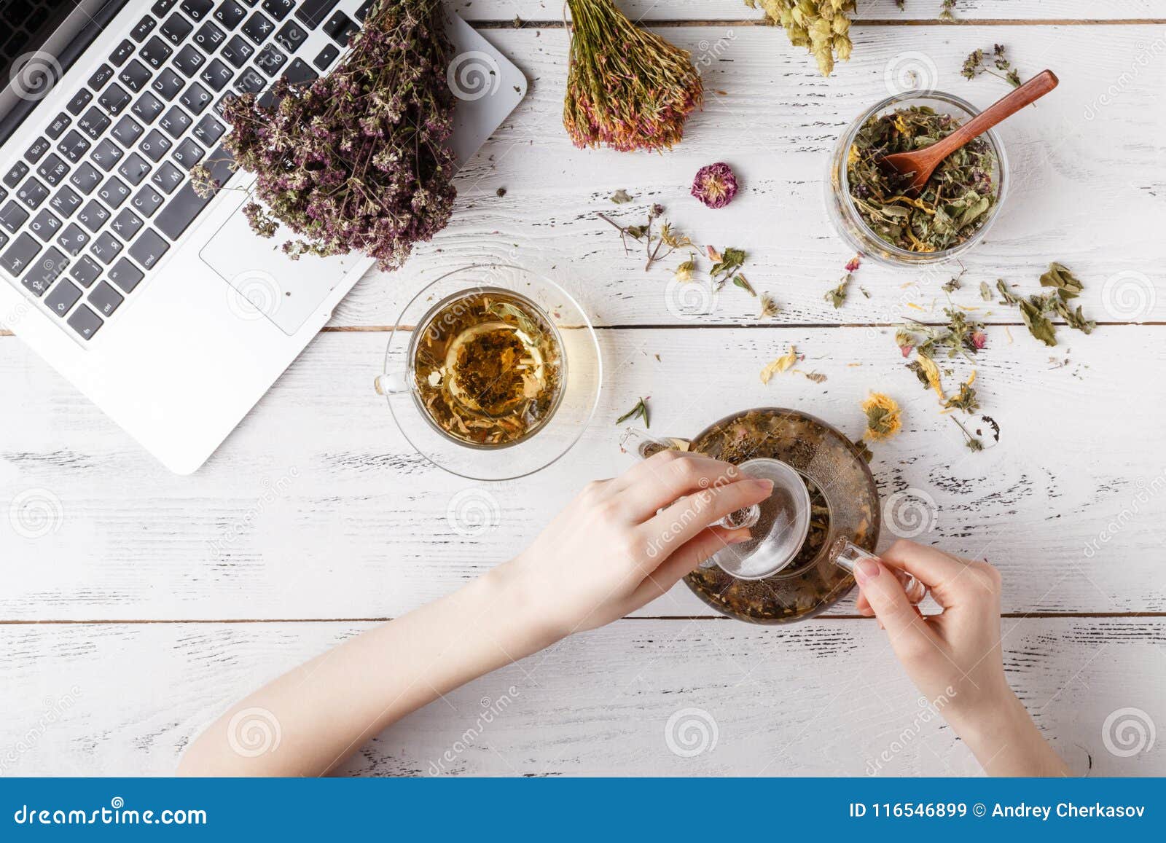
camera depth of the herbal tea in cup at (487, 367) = 66.0 centimetres
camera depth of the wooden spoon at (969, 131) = 59.2 centimetres
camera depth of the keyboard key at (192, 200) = 63.8 centimetres
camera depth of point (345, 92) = 59.9 centimetres
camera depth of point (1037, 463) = 66.8 centimetres
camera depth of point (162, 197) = 63.7 centimetres
